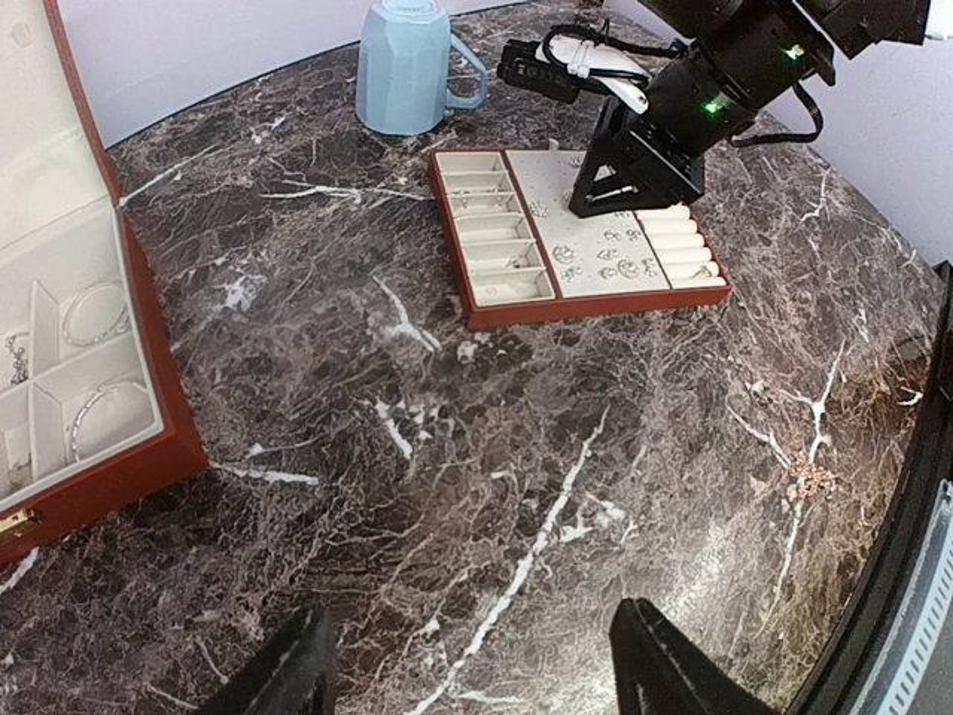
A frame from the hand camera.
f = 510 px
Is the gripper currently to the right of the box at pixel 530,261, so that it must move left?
no

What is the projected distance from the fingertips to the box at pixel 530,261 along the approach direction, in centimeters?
28 cm

